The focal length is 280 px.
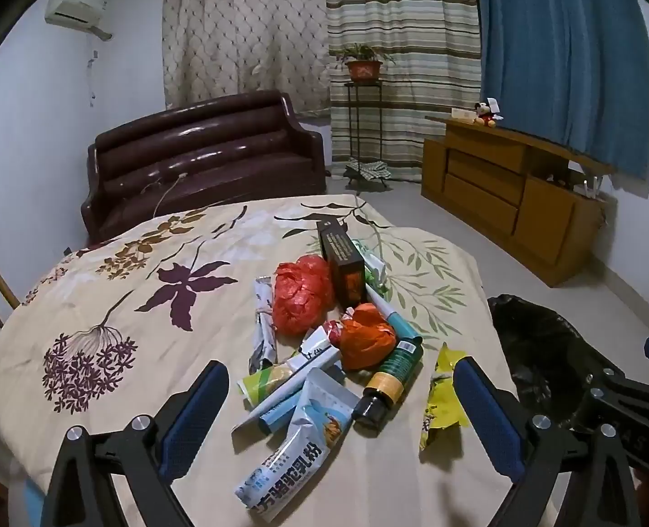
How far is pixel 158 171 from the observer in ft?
6.062

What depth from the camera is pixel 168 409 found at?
0.070 meters

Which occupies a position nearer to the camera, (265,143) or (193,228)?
(193,228)

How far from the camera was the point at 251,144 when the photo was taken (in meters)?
2.168

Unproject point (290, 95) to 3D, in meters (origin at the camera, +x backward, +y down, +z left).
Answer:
(-2.299, -1.603, 0.338)

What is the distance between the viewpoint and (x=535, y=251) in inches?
45.03

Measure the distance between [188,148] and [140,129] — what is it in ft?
1.578

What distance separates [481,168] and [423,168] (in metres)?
0.636

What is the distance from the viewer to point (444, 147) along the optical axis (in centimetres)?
167.8

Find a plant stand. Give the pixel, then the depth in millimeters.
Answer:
[364,83], 1871 millimeters

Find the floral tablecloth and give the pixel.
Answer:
[132, 298]

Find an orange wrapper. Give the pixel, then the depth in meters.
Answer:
(366, 335), 0.177 meters

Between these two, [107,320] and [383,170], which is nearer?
[107,320]

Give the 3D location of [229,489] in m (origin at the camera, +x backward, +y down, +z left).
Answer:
(-0.119, 0.133, 0.060)

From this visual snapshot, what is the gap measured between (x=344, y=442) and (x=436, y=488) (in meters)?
0.065

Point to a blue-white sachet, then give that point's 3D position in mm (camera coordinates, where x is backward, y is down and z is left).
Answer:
(291, 453), at (-120, 98, 19)

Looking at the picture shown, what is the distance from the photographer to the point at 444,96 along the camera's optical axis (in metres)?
1.875

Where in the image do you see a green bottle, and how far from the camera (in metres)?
(390, 381), 0.161 metres

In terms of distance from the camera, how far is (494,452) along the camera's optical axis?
0.188 feet

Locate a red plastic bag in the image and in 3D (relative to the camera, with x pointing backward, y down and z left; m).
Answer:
[302,294], at (-0.217, 0.024, 0.017)

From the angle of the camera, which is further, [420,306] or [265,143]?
[265,143]

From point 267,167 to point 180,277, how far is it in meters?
1.780

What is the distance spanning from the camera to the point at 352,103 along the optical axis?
212.8cm
